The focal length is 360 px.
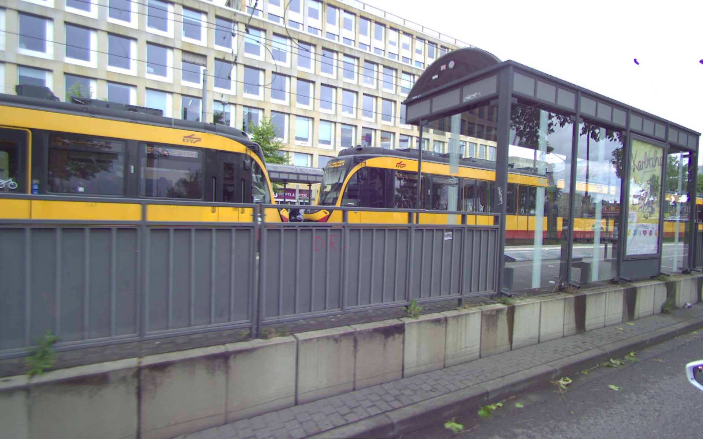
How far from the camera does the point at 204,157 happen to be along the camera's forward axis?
9693mm

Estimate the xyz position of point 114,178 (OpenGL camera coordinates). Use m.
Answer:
(-7.16, 1.26, -10.78)

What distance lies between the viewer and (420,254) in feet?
11.4

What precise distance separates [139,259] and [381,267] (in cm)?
186

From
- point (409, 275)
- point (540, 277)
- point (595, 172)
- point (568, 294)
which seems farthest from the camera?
point (540, 277)

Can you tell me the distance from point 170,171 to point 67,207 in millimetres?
2285

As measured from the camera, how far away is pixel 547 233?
59.8 feet

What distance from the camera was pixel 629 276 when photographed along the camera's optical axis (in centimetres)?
589

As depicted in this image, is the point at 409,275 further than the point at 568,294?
No

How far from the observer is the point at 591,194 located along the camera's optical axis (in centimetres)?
505

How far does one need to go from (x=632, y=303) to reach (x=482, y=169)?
1049 cm

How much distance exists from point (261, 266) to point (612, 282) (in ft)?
17.5

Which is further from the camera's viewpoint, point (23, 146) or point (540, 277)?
point (23, 146)

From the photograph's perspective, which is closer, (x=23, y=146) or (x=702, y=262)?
(x=702, y=262)

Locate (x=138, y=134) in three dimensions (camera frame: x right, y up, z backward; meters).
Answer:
(-5.34, 2.08, -8.90)

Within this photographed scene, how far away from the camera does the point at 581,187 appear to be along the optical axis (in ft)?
63.9

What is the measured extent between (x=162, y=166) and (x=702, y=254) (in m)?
12.4

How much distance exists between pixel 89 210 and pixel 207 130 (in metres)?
3.33

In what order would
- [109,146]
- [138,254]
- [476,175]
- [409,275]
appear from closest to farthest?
[138,254]
[409,275]
[109,146]
[476,175]

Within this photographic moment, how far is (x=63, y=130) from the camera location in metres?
8.17

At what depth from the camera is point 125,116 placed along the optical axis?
8.79m

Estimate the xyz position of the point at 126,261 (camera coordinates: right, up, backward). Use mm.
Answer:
(-1411, -236, -2232)

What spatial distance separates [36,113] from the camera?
25.9 feet
